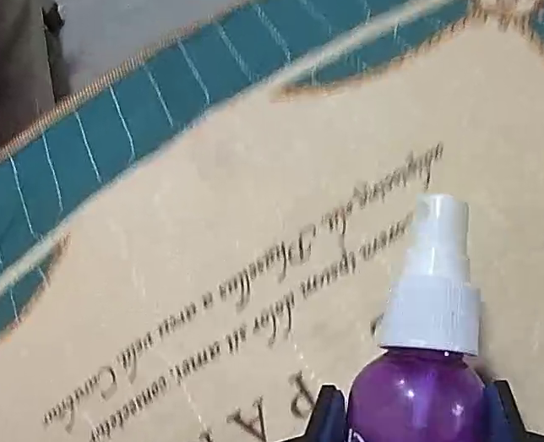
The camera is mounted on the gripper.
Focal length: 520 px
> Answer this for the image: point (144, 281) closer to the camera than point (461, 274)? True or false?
false
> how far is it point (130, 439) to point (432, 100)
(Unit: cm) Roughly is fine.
15
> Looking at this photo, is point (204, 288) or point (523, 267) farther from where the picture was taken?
point (204, 288)
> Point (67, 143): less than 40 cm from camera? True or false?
true
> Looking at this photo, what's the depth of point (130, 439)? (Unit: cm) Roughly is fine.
15
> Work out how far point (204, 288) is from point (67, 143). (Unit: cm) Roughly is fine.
10
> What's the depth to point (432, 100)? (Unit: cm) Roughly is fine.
18
